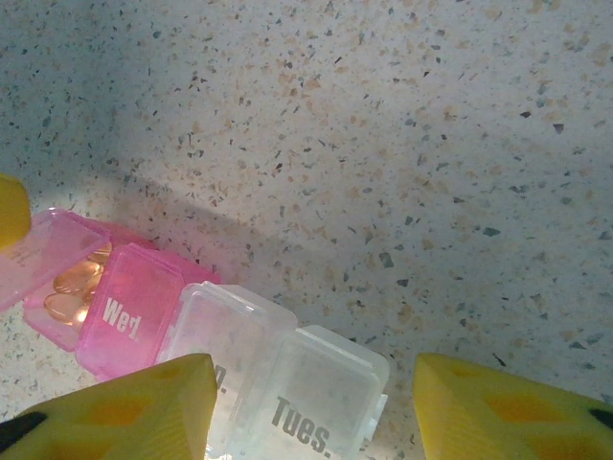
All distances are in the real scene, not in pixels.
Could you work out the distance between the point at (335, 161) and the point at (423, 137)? 1 in
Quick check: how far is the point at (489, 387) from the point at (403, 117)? 3 in
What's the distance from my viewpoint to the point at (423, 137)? 4 in
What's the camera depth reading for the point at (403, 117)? 4 in
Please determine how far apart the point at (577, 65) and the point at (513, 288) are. 2 in
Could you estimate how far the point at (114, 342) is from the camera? 4 in
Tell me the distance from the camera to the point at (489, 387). 3 in
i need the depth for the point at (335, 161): 4 in
